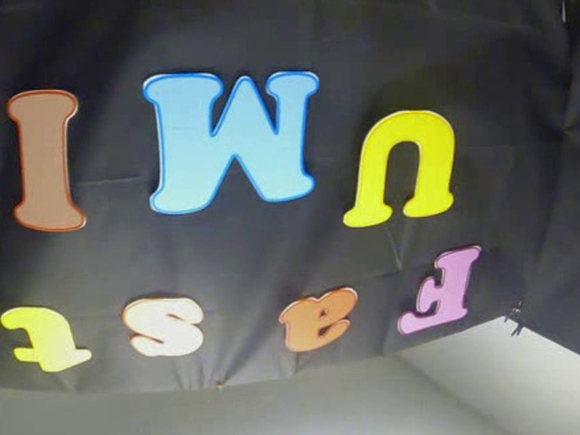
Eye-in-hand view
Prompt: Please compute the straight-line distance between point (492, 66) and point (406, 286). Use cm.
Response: 73.3 centimeters

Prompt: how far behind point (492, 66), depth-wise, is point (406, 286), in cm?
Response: 25.1 centimeters

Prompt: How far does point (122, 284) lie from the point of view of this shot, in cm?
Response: 88.4 centimeters

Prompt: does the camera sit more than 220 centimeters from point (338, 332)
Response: no

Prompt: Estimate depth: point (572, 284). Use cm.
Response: 130.4 centimeters

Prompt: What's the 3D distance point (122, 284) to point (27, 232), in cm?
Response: 23.7 centimeters

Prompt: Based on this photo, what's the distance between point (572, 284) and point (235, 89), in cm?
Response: 136.8 centimeters

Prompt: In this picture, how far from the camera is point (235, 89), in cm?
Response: 76.3 centimeters

